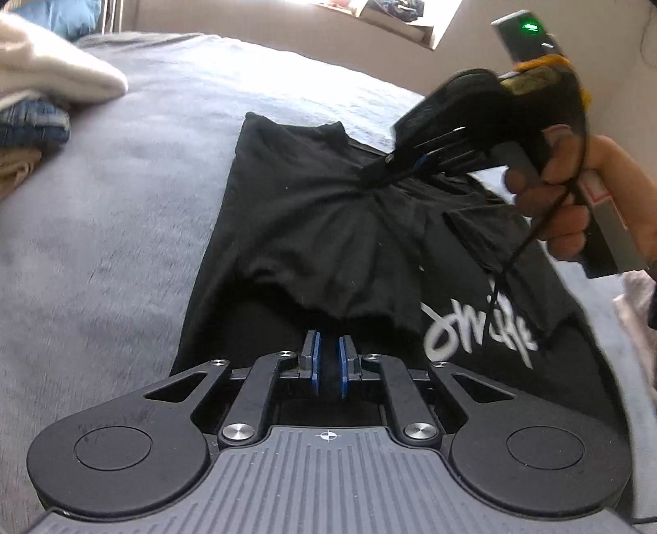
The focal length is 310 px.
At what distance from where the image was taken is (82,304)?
14.6 cm

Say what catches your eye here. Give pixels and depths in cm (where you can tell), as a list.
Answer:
- black shirt (296, 230)
- grey bed (123, 230): 18.8 cm

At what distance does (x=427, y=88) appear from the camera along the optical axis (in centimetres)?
113.7

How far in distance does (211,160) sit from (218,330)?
7.35 inches

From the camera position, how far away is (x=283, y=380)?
0.317 feet

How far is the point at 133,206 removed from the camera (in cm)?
20.4

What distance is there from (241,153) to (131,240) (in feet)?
0.40

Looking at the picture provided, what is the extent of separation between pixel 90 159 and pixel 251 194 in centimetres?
18.4

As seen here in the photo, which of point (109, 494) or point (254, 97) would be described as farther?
point (254, 97)

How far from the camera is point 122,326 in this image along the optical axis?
150 millimetres

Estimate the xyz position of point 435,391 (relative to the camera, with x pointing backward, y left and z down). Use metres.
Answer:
(-0.087, -0.032, 0.036)

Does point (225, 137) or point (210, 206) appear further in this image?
point (225, 137)

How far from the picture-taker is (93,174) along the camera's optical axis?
0.683ft

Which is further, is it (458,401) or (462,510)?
(458,401)

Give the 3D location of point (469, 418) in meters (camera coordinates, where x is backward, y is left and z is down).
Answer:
(-0.063, -0.033, 0.035)

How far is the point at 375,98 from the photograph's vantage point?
22.21 inches

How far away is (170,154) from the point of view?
255mm

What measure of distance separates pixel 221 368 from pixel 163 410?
1.17 inches
